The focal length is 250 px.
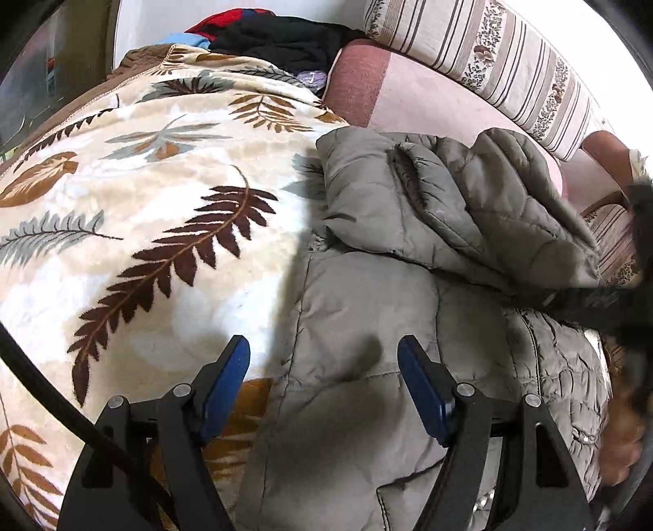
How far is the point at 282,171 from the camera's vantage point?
251 mm

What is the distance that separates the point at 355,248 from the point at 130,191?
20.1cm

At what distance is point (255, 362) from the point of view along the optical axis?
0.14m

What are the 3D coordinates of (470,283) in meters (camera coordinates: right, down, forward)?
(0.133, 0.010, 0.201)

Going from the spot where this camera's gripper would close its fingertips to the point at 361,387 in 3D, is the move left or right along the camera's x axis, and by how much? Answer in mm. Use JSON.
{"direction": "right", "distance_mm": 19}

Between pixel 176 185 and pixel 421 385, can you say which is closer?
pixel 421 385

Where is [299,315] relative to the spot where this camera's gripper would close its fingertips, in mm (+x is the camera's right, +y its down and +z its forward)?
(-13, -12, 5)

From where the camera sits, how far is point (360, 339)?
13.6 cm

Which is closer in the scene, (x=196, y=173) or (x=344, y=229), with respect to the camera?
(x=344, y=229)

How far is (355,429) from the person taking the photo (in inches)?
4.12

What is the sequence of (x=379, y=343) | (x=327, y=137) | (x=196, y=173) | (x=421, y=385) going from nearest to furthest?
1. (x=421, y=385)
2. (x=379, y=343)
3. (x=196, y=173)
4. (x=327, y=137)

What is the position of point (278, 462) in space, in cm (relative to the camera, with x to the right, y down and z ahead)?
(-2.1, 8.6, 8.9)

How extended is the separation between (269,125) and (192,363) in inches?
12.76

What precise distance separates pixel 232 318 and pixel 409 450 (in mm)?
130

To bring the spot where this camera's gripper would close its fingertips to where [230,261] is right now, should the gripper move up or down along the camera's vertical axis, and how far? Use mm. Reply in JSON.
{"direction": "up", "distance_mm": 43}

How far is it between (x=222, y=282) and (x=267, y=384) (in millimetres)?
72

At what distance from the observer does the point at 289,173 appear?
0.836ft

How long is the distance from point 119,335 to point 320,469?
5.30 inches

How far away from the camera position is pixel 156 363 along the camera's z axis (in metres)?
0.11

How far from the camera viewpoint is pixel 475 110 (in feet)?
1.33

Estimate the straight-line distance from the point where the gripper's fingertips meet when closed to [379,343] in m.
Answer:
0.03

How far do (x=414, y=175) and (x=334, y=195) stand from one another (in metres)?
0.08

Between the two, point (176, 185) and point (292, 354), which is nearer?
point (292, 354)

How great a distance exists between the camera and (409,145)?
0.719 feet

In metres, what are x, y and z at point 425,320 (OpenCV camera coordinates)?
(0.068, 0.032, 0.159)

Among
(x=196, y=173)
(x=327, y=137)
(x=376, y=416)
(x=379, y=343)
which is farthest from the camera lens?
(x=327, y=137)

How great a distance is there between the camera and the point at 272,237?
0.631 ft
